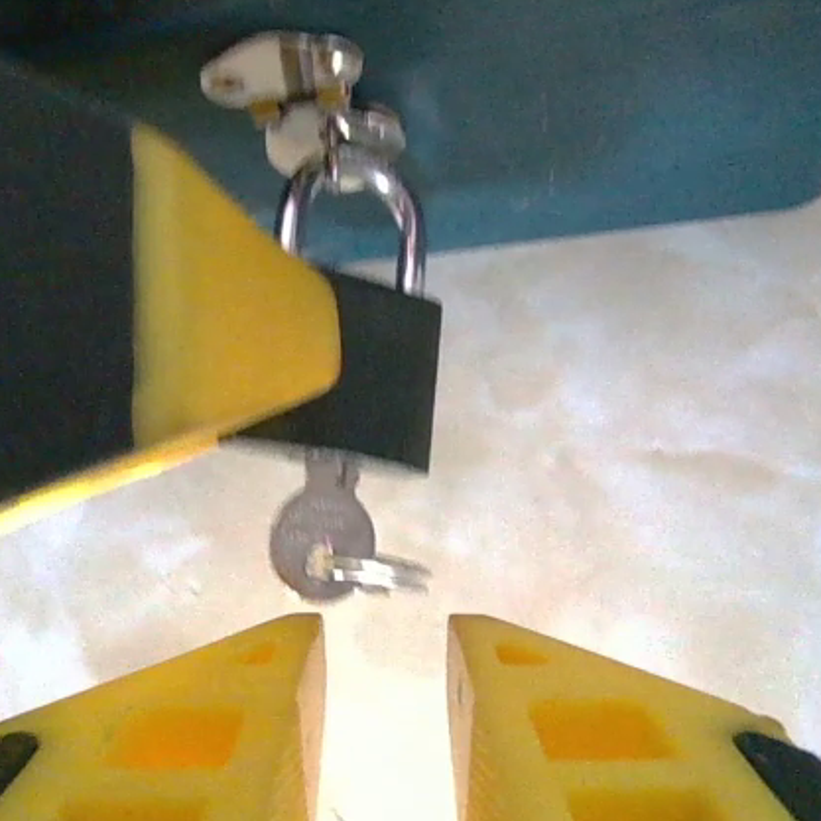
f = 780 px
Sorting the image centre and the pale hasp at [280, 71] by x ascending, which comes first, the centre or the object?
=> The object
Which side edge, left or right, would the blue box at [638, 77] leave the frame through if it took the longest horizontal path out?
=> Left
